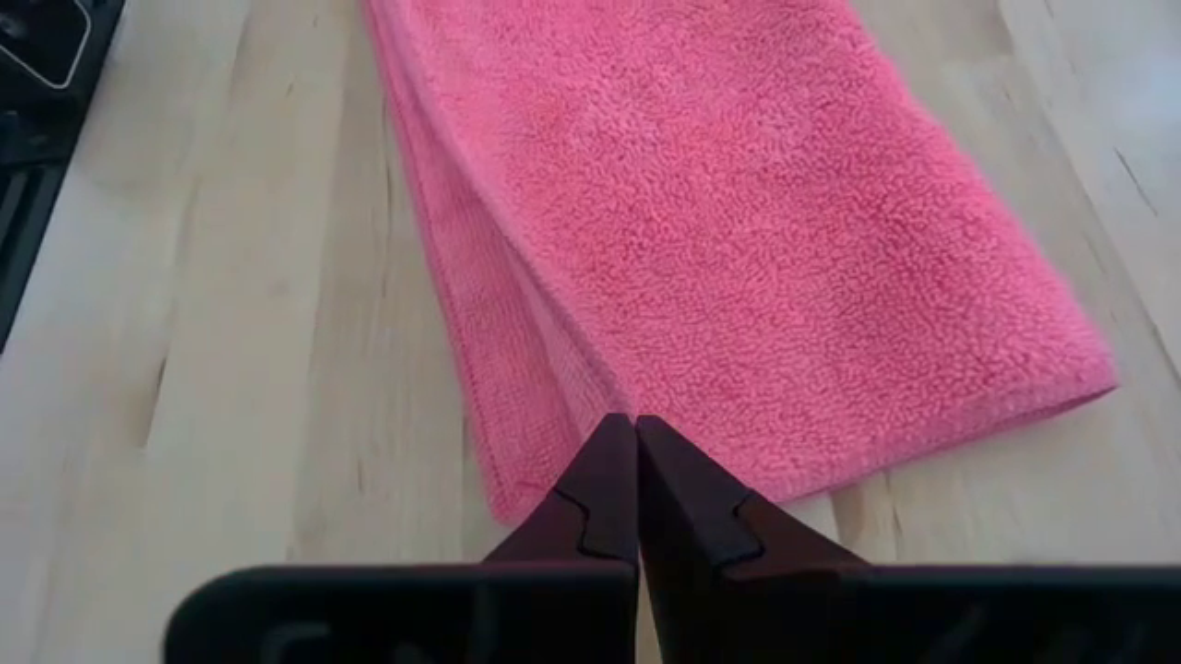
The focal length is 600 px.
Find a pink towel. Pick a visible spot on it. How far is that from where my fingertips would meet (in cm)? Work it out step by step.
Where the fingertips would meet: pixel (645, 438), depth ≈ 10.9 cm
Pink towel: pixel (735, 259), depth ≈ 17.0 cm
Forward = object depth - fingertip depth = 17.0 - 10.9 = 6.1 cm
Right of the fingertips ≈ 3.1 cm
Down from the fingertips ≈ -4.0 cm
Distance = √(forward² + right² + down²) = √(6.1² + 3.1² + (-4.0)²) = 7.9 cm
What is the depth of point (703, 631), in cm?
6.6
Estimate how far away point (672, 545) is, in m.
0.077
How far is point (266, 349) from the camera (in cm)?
17.6
